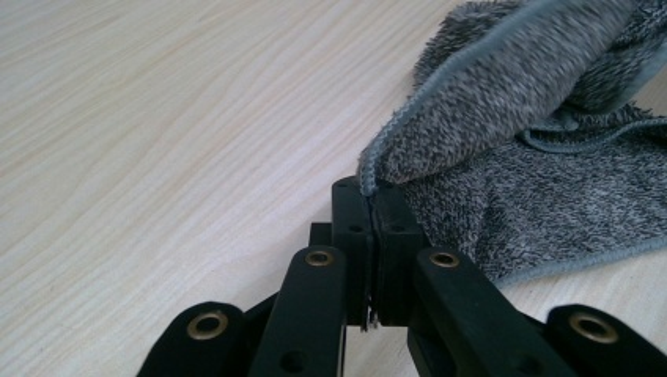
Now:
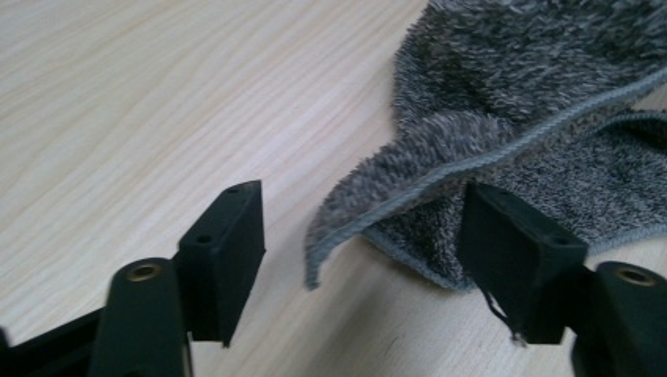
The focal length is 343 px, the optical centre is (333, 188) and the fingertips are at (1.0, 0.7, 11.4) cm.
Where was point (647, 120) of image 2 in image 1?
[665, 125]
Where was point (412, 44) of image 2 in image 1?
[431, 57]
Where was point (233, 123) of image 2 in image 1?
[260, 136]
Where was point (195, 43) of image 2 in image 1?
[227, 64]
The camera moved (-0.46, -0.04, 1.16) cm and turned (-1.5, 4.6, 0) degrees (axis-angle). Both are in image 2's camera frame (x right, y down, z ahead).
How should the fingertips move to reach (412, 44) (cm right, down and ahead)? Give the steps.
Match in image 1: (431, 57)
Lens distortion: small
Corrected for the turn = (431, 57) rotated by (1.5, -4.6, 0) degrees = (403, 49)
Disparity in x = 403 - 412 = -9 px, too small to triangulate
Depth by eye ~ 19.2 cm
Right of the camera = (x - centre x) * depth / focal length = (412 - 333) * 19.2 / 343 = 4.4 cm
Down from the camera = (y - centre y) * depth / focal length = (44 - 188) * 19.2 / 343 = -8.1 cm
From the fingertips = (right, down, depth) - fingertips = (4.4, -8.1, 19.2) - (1.0, 0.7, 11.4) = (3.4, -8.8, 7.8) cm
Would the fingertips close on that exact spot? no
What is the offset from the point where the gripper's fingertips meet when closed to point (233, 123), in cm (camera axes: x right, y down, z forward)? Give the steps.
Match in image 1: (260, 136)
Lens distortion: small
Corrected for the turn = (260, 136) rotated by (1.5, -4.6, 0) degrees = (230, 126)
Disparity in x = 230 - 233 = -3 px, too small to triangulate
Depth by eye ~ 18.7 cm
Right of the camera = (x - centre x) * depth / focal length = (233 - 333) * 18.7 / 343 = -5.5 cm
Down from the camera = (y - centre y) * depth / focal length = (123 - 188) * 18.7 / 343 = -3.5 cm
From the fingertips = (right, down, depth) - fingertips = (-5.5, -3.5, 18.7) - (1.0, 0.7, 11.4) = (-6.5, -4.2, 7.3) cm
Would the fingertips close on that exact spot? no
